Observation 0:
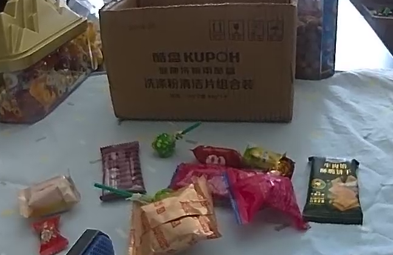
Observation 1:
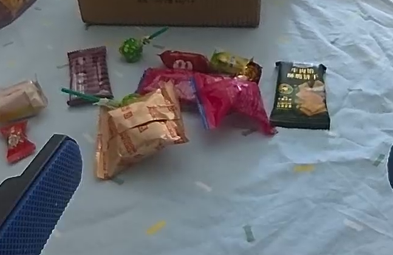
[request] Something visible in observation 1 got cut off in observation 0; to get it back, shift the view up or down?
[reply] down
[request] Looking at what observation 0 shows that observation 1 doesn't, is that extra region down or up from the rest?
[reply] up
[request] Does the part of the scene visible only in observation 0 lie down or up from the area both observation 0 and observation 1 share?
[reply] up
